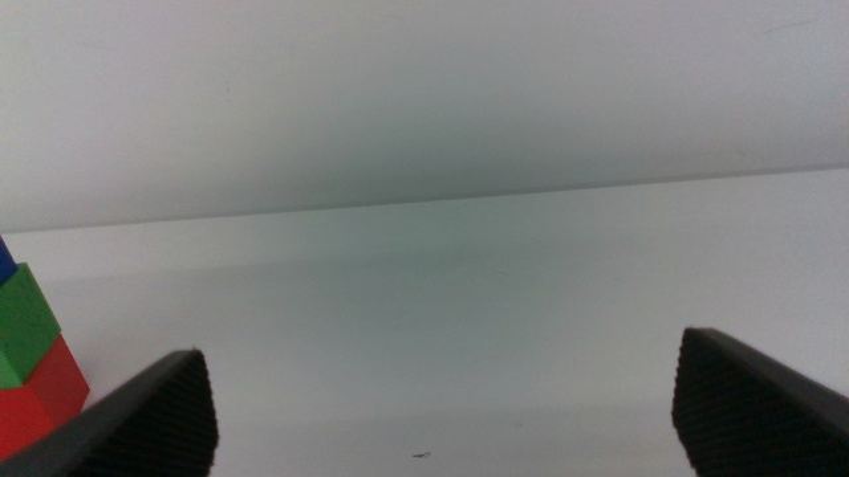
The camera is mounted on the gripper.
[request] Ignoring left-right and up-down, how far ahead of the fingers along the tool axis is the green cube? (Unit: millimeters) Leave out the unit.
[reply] 205
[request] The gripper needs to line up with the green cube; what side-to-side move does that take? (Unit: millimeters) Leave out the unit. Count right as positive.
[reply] -233
